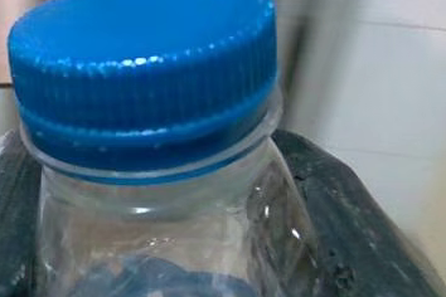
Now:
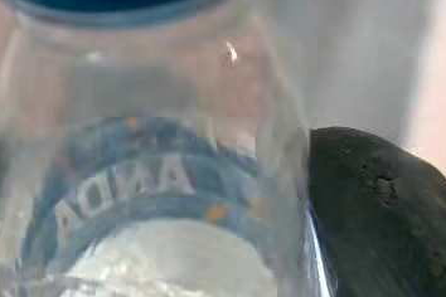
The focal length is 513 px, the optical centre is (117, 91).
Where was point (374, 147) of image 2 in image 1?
on the gripper
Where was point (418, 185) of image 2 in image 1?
on the gripper
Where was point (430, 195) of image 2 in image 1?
on the gripper
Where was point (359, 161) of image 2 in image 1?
on the gripper
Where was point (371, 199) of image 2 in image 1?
on the gripper
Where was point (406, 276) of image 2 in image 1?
on the gripper
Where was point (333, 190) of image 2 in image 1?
on the gripper
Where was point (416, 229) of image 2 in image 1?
on the gripper
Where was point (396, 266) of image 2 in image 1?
on the gripper
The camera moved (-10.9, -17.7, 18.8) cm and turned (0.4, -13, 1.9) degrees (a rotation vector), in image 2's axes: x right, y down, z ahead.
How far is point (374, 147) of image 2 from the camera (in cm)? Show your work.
Match in image 1: it moves with the camera, so can't triangulate
Estimated depth ≈ 7.7 cm
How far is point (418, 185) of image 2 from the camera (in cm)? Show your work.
Match in image 1: it moves with the camera, so can't triangulate
Estimated depth ≈ 6.7 cm
